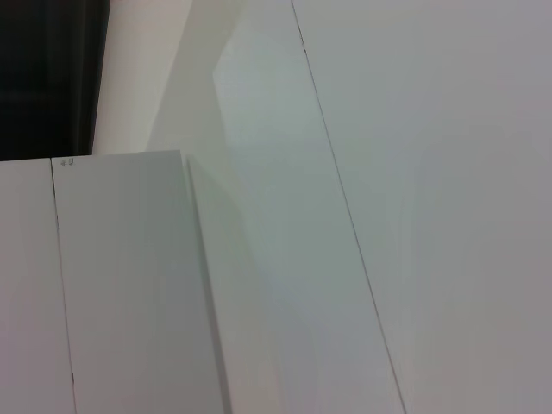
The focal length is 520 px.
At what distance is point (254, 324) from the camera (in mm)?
1102

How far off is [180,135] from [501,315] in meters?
1.189

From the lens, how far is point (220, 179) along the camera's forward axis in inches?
48.62

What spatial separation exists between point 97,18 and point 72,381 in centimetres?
175.9

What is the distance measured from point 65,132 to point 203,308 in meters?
2.492

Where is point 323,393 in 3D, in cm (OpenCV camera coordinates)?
(6.6, 29.6, 84.2)

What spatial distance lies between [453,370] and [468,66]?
0.325 meters

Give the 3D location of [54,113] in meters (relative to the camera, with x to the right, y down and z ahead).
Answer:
(-1.411, -0.595, 3.275)

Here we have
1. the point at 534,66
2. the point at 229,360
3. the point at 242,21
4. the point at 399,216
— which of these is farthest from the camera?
the point at 229,360

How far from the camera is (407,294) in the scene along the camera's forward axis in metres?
0.636

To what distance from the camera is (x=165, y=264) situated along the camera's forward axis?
4.695ft

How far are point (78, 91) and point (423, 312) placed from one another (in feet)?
9.067

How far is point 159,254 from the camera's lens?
1.436m

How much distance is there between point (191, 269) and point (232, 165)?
418 mm

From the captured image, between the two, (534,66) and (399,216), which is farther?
(399,216)

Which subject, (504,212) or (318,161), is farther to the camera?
(318,161)

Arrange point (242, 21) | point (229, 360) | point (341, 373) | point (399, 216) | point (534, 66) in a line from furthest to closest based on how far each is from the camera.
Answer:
point (229, 360) > point (242, 21) > point (341, 373) > point (399, 216) > point (534, 66)

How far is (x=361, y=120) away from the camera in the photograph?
694 mm

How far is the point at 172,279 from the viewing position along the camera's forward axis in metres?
1.421

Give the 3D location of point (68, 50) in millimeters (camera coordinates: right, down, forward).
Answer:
(-1152, -858, 2849)

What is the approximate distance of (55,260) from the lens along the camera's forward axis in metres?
1.372

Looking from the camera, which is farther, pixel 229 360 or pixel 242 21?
pixel 229 360

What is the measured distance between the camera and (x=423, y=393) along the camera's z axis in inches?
24.59
